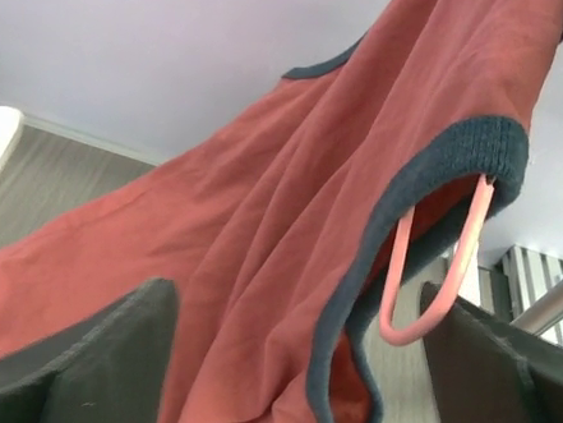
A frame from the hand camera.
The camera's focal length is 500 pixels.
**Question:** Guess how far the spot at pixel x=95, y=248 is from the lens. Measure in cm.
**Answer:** Around 49.6 centimetres.

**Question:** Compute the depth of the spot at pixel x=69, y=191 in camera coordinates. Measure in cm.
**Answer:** Around 53.8 centimetres.

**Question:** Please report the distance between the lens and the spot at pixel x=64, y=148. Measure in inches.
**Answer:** Around 22.5 inches.

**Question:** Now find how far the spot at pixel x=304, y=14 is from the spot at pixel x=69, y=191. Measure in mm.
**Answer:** Around 301 millimetres.

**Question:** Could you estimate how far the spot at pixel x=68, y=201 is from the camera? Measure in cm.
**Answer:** Around 53.0 centimetres.

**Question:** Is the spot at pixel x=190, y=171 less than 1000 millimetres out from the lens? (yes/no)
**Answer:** Yes.

